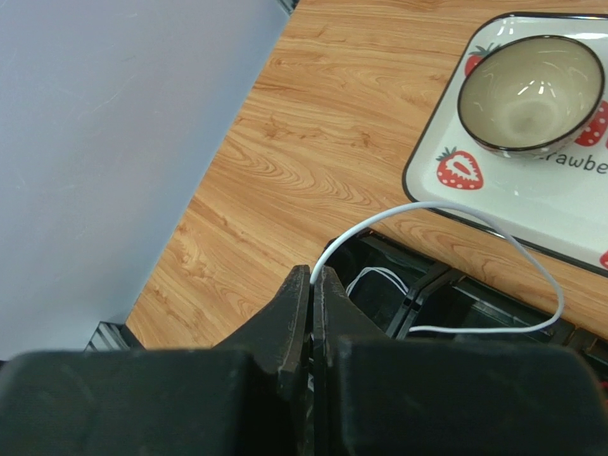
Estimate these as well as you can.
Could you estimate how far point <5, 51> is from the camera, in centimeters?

54.2

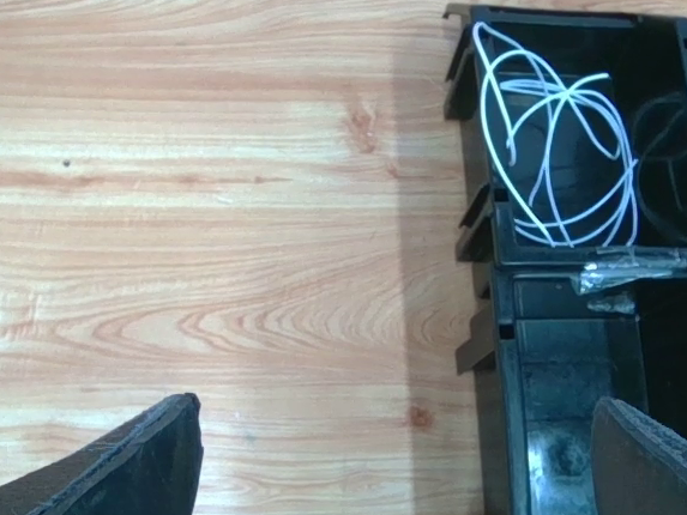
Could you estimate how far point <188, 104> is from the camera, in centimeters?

45.4

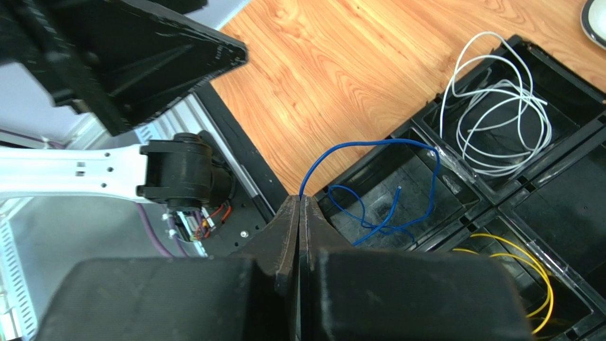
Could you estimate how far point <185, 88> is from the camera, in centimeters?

16.8

